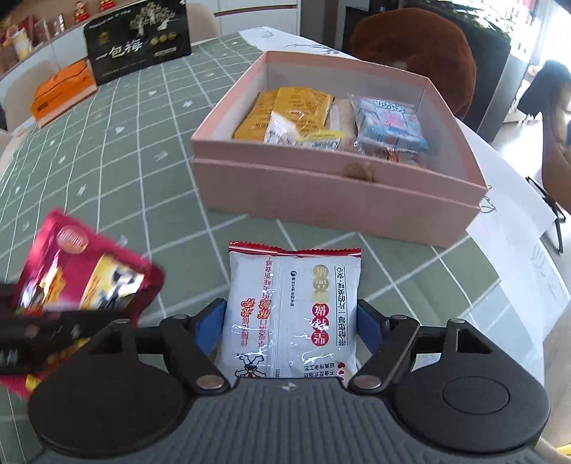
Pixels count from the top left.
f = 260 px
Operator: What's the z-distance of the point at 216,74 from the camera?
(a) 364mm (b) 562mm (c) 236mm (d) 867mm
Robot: (a)
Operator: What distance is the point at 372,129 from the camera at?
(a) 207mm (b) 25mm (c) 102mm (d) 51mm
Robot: (a)
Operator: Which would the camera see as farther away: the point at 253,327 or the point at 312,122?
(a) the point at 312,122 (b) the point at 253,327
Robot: (a)
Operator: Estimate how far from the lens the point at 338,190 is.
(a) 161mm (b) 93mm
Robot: (a)
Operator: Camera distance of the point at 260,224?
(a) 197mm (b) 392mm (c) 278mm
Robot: (a)
